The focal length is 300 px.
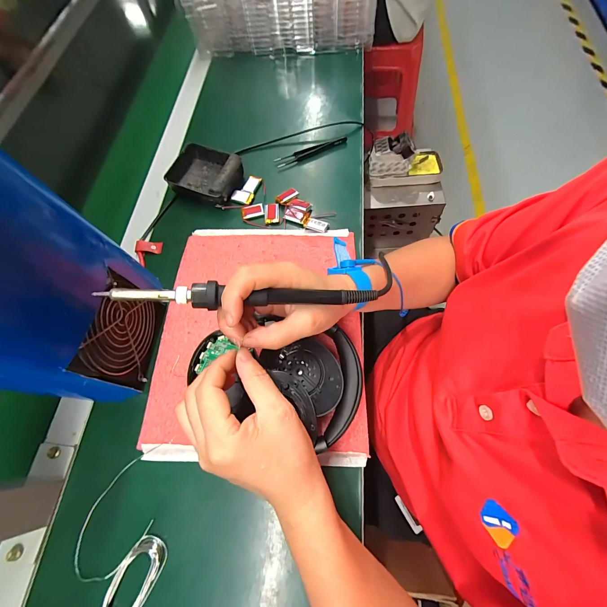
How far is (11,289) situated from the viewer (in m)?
0.203

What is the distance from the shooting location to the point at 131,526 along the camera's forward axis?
281mm

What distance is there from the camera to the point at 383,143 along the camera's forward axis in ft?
1.939

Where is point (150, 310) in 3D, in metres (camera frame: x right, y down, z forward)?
(-0.179, 0.009, 0.349)

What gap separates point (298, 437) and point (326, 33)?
0.703 m

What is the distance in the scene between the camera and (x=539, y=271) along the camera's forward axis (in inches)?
9.14

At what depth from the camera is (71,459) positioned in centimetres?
30.9

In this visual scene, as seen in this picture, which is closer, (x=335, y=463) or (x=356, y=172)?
(x=335, y=463)

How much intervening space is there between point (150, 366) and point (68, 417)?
0.099 meters

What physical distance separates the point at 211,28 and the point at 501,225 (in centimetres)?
61.3

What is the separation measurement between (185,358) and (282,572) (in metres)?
0.223

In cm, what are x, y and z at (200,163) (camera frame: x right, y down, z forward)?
(-16.2, -22.1, 47.0)

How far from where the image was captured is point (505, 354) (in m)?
0.239

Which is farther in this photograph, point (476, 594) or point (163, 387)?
point (163, 387)

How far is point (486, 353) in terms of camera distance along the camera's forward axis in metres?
0.257

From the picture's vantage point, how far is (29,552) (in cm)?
28.0

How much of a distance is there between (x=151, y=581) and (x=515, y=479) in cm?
31.0

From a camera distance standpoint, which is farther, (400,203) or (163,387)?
(400,203)

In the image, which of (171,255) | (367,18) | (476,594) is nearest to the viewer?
(476,594)

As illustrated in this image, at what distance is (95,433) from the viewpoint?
0.329 m

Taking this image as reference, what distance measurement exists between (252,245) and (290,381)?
194 mm

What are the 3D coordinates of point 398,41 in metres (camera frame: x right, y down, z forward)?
(0.353, -0.976, 1.115)

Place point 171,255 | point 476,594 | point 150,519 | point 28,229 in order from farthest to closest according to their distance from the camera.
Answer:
point 171,255
point 150,519
point 476,594
point 28,229
